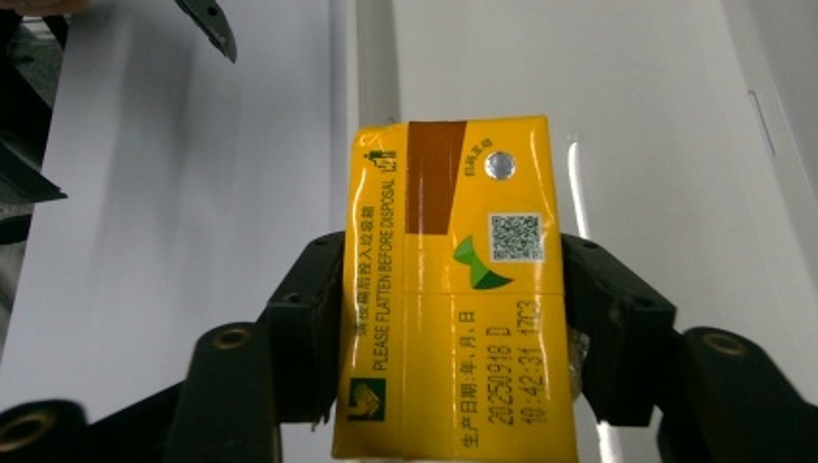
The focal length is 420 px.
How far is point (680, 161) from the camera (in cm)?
19.7
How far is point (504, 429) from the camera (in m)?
0.06
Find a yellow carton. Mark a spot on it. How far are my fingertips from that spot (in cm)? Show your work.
Where the fingertips would meet: pixel (441, 256), depth ≈ 11.2 cm
Yellow carton: pixel (456, 388), depth ≈ 6.2 cm
Ahead = object depth − fingertip depth = 6.2 − 11.2 = -5.0 cm
Right of the fingertips ≈ -0.2 cm
Down from the fingertips ≈ 1.7 cm
Total distance = √(ahead² + right² + down²) = √((-5.0)² + (-0.2)² + 1.7²) = 5.3 cm
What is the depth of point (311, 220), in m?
0.20
